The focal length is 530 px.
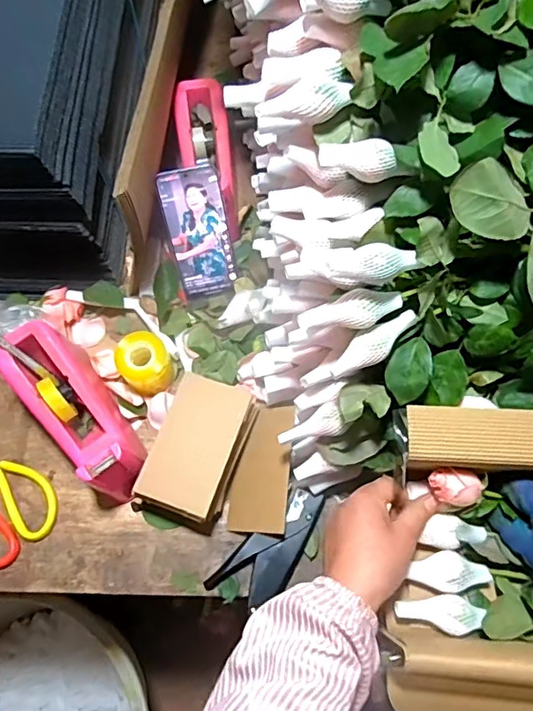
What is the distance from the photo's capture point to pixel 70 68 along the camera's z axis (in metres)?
0.539

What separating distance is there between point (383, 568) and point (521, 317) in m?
0.239

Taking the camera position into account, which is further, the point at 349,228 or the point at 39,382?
the point at 39,382

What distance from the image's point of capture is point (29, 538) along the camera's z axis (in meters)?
0.576

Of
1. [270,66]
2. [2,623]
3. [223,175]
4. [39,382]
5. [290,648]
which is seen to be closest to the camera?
[290,648]

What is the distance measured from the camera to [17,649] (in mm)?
1152

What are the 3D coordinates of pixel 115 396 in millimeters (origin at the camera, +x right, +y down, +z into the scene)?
(-180, 49, 624)

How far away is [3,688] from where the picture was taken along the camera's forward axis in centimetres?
111.5

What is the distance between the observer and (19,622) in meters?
1.160

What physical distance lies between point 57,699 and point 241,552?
84.8cm

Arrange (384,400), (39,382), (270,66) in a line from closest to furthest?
(270,66)
(384,400)
(39,382)

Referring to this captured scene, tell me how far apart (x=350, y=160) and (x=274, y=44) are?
0.125 meters

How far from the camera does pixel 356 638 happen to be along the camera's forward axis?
14.73 inches

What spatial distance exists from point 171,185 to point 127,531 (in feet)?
1.303

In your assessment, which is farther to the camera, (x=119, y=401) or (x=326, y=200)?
(x=119, y=401)

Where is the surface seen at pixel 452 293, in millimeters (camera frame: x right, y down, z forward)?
(164, -55, 463)

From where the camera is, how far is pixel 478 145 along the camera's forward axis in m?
0.413

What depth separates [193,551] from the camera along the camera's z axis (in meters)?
0.578

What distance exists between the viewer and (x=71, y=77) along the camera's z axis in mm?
541

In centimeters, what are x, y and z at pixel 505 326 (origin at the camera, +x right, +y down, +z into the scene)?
(20.3, -2.4, 44.6)

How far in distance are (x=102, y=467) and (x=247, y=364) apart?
0.660ft

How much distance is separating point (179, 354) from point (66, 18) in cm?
37.4

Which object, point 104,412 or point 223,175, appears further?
point 223,175
